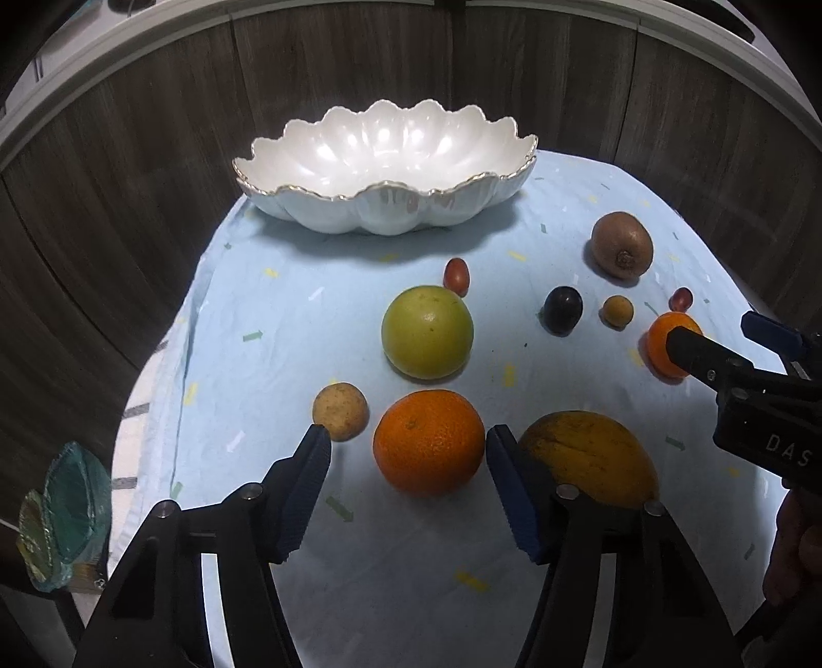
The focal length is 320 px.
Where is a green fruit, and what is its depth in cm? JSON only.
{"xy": [427, 331], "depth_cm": 14.4}
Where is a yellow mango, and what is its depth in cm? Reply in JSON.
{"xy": [590, 458], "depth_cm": 10.9}
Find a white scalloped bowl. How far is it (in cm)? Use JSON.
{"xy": [359, 216], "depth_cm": 19.0}
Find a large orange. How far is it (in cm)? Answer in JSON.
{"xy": [429, 442], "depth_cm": 11.0}
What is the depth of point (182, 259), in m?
0.409
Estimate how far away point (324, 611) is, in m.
0.100
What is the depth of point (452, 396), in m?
0.125
